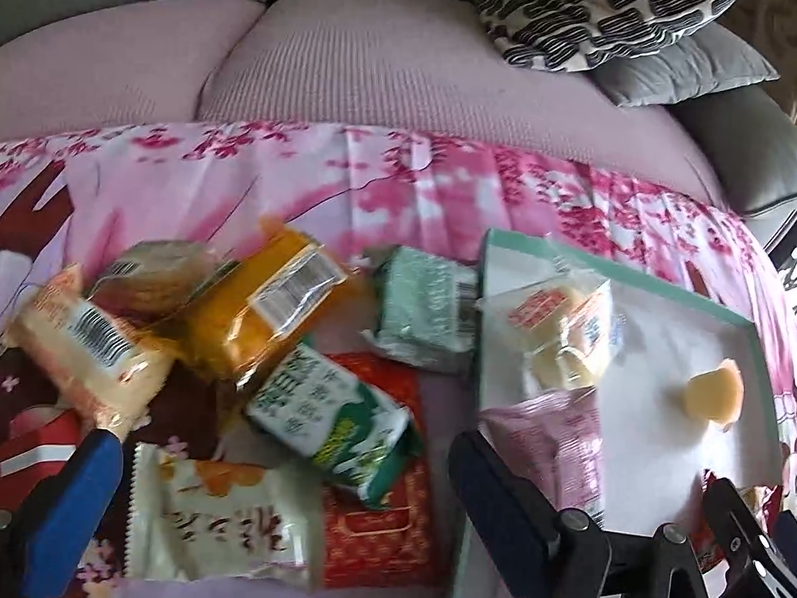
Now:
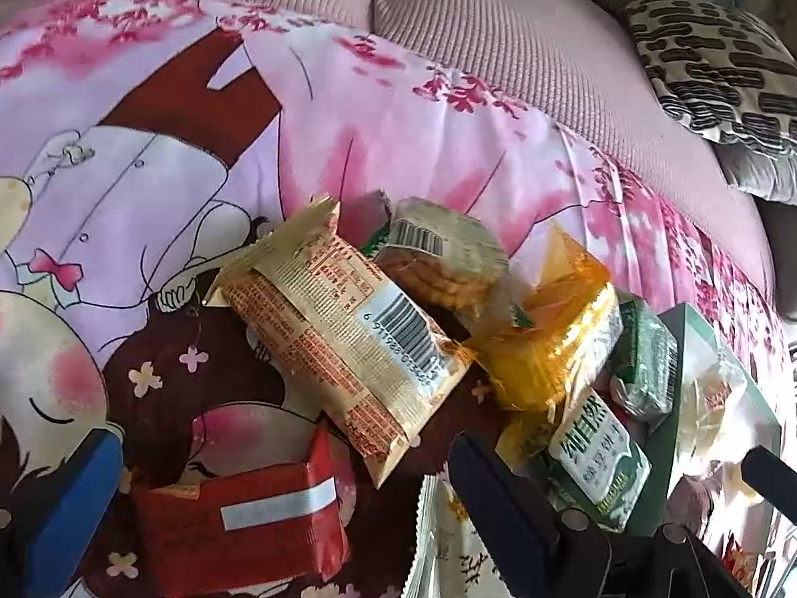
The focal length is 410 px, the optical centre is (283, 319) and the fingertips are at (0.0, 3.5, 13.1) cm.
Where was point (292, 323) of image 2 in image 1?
[33, 344]
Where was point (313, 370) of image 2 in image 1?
[46, 372]
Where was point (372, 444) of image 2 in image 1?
[88, 417]
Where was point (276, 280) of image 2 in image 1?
[24, 320]
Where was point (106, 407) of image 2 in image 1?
out of view
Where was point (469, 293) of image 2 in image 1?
[163, 297]
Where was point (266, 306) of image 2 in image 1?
[25, 339]
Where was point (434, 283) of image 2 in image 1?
[130, 296]
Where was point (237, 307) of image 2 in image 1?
[18, 344]
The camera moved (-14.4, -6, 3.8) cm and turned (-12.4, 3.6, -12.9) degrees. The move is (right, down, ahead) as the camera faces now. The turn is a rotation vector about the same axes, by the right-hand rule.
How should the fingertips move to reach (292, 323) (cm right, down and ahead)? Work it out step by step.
Match in image 1: (33, 344)
Lens distortion: too large to triangulate
Depth ≈ 13.9 cm
Right of the camera = (x − centre x) × depth ÷ focal length = (292 − 283) × 13.9 ÷ 410 = 0.3 cm
Down from the camera = (y − centre y) × depth ÷ focal length = (323 − 319) × 13.9 ÷ 410 = 0.1 cm
Offset = (right, down, depth) − fingertips = (0.3, 0.1, 13.9) − (0.0, 3.5, 13.1) = (0.3, -3.4, 0.8) cm
Between the fingers? no
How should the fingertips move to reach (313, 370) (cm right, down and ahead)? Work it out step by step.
Match in image 1: (46, 372)
Lens distortion: too large to triangulate
Depth ≈ 14.1 cm
Right of the camera = (x − centre x) × depth ÷ focal length = (313 − 283) × 14.1 ÷ 410 = 1.0 cm
Down from the camera = (y − centre y) × depth ÷ focal length = (370 − 319) × 14.1 ÷ 410 = 1.8 cm
Offset = (right, down, depth) − fingertips = (1.0, 1.8, 14.1) − (0.0, 3.5, 13.1) = (1.0, -1.7, 1.0) cm
Between the fingers? maybe
